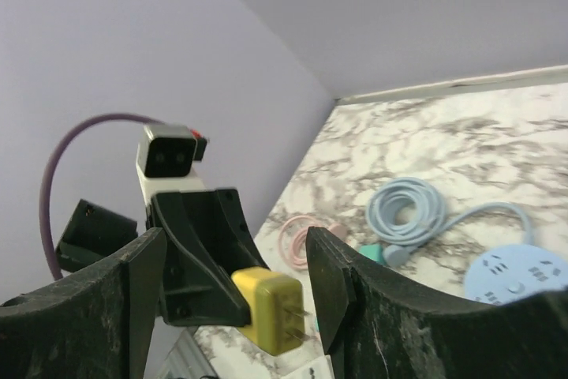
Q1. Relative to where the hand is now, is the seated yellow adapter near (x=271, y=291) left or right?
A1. right

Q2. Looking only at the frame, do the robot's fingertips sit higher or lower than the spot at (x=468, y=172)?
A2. lower

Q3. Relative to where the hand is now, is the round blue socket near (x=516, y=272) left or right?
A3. right

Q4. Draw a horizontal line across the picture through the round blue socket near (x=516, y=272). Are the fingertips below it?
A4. no

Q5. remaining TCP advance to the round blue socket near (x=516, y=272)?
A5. 9.3 centimeters

